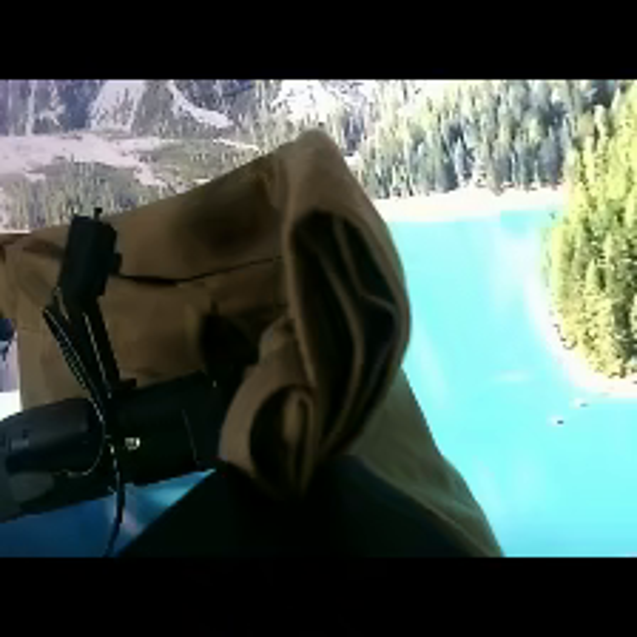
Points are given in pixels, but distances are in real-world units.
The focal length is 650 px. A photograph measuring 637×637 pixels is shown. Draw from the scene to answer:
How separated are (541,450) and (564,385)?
44 mm

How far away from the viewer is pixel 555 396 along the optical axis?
0.386 m

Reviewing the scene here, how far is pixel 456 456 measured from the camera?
425 millimetres

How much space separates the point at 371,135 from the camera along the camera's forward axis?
0.410 meters

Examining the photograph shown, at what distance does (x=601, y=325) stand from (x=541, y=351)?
0.114 feet

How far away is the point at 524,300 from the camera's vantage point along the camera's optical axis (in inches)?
15.15

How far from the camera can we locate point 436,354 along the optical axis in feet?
1.368

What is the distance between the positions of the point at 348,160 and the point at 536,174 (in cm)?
11.6

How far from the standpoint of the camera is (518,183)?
0.373 metres

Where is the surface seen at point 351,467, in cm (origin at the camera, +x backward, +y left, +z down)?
(-13.4, -1.5, 2.3)

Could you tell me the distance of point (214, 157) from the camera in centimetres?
46.8

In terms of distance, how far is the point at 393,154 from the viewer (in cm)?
40.5

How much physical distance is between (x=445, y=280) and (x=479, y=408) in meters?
0.083

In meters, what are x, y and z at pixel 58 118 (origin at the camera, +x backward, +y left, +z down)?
(-0.532, 0.178, -0.192)

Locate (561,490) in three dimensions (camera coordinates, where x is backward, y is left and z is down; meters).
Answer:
(-0.396, -0.173, 0.083)

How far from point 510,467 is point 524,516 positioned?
0.105 feet

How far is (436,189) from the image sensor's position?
397 millimetres

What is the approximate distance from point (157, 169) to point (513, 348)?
0.288 metres
